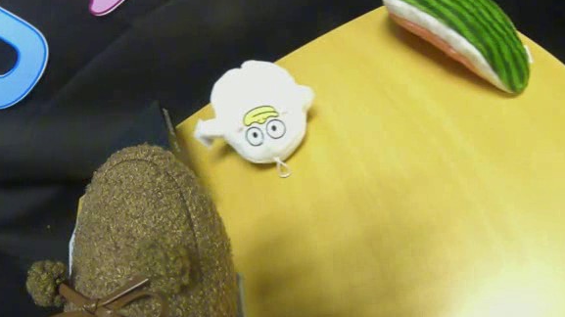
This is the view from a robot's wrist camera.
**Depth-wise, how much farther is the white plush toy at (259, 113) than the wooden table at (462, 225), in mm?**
130 mm

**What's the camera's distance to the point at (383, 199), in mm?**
416 mm

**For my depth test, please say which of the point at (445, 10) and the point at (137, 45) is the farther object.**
the point at (137, 45)

